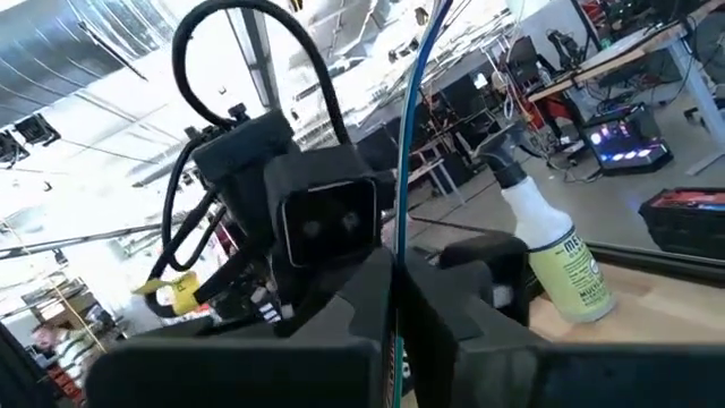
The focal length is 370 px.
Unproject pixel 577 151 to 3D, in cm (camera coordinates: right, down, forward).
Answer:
(230.5, -53.7, 389.8)

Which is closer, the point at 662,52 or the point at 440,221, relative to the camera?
the point at 662,52

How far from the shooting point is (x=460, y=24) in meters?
4.547

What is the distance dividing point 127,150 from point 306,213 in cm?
502.3

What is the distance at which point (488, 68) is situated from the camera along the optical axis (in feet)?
14.953

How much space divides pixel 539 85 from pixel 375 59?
2443 millimetres

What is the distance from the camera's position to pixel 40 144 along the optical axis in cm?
346.2

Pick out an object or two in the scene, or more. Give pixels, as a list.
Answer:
- slim teal utensil (404, 149)

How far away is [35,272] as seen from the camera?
4100mm

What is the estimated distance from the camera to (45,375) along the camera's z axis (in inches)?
18.40

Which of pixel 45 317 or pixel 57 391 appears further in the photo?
pixel 45 317

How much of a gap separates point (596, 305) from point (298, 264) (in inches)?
16.07

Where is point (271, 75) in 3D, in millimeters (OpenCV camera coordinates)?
(-904, -1275, 3708)

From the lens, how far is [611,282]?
479 mm

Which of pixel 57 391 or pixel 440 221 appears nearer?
pixel 57 391

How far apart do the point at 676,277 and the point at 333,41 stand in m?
4.814

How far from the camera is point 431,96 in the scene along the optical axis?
498.9 cm

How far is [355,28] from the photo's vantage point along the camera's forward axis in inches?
183.94
